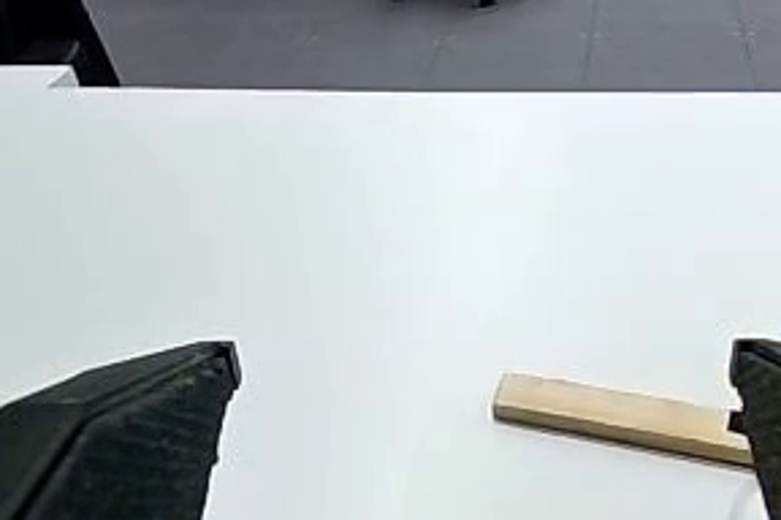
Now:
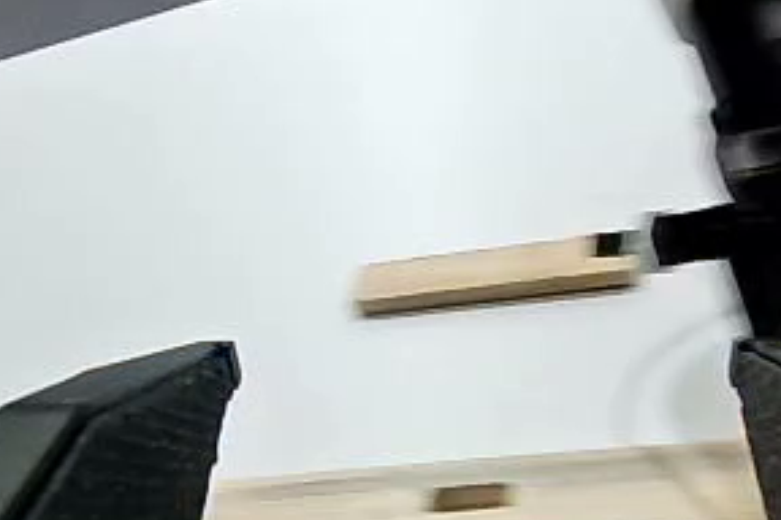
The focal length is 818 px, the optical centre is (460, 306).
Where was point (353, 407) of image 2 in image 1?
[476, 503]
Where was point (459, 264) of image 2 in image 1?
[603, 401]
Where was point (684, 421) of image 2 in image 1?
out of view
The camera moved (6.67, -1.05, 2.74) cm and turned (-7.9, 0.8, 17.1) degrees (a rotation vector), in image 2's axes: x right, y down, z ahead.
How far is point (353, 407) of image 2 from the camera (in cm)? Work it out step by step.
Same point in image 1: (476, 503)
Lens distortion: small
Corrected for the turn = (476, 503) rotated by (7.9, -0.8, -17.1) degrees = (504, 377)
Parallax in x = 504 - 353 = 151 px
Pixels from centre = 504 - 460 = 44 px
Depth = (focal length · move right - pixels from centre · move ahead) / parallax = (818 · 6.67 - 44 · 2.74) / 151 = (5456.06 - 120.56) / 151 = 5335.5 / 151 = 35.3 cm
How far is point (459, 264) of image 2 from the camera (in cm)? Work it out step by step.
Same point in image 1: (603, 401)
Lens distortion: small
Corrected for the turn = (603, 401) rotated by (7.9, -0.8, -17.1) degrees = (596, 245)
Parallax in x = 596 - 459 = 137 px
Pixels from centre = 596 - 460 = 136 px
Depth = (focal length · move right - pixels from centre · move ahead) / parallax = (818 · 6.67 - 136 · 2.74) / 137 = (5456.06 - 372.64) / 137 = 5083.42 / 137 = 37.1 cm
